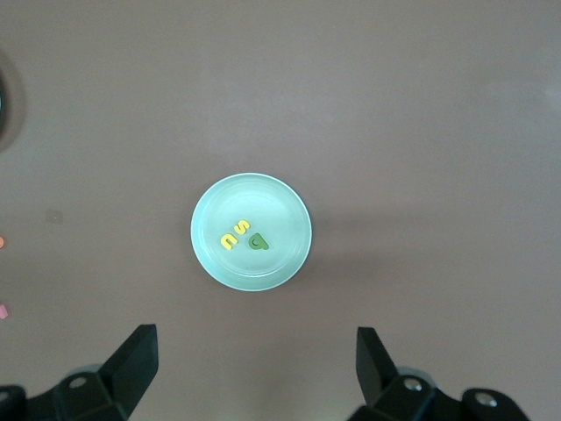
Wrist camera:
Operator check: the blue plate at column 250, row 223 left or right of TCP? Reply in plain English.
left

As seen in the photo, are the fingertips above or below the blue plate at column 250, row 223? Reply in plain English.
The fingertips appear below the blue plate at column 250, row 223 in the photo.

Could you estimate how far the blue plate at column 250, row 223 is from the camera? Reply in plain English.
Maybe 57.5 cm.

